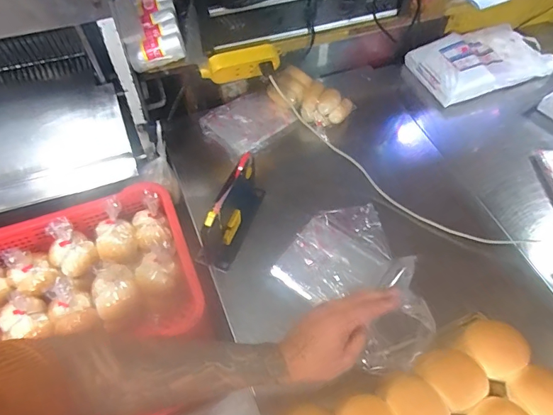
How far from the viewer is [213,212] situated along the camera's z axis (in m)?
0.74

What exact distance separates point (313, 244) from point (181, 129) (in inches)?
18.10

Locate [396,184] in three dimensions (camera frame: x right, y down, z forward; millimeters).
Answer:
(303, -57, 1072)

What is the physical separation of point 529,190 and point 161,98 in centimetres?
88.5

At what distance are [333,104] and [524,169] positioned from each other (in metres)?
0.48

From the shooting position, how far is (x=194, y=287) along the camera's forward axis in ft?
2.81

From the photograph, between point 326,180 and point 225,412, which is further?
point 225,412

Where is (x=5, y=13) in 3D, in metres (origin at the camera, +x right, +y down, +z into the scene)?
(-0.408, -0.292, 0.625)

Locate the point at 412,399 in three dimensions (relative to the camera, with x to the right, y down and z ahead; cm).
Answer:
(19.9, 28.1, 61.5)

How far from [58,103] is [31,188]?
20.6cm

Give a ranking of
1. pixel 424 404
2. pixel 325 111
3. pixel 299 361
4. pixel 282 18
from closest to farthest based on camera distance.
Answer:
pixel 299 361
pixel 424 404
pixel 282 18
pixel 325 111

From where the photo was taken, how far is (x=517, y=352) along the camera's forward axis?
0.64 m

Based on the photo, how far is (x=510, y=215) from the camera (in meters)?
0.94

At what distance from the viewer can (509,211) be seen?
3.112 ft

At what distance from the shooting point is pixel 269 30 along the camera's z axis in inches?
34.72

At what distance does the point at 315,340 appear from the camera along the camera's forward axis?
50.6 centimetres

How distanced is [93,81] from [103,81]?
0.90 inches

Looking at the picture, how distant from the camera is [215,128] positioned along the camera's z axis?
0.98 metres

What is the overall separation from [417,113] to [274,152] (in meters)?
0.39

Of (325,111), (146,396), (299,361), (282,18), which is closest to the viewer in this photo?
(146,396)

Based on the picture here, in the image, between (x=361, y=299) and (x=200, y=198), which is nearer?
(x=361, y=299)

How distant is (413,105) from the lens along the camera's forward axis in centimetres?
113.2
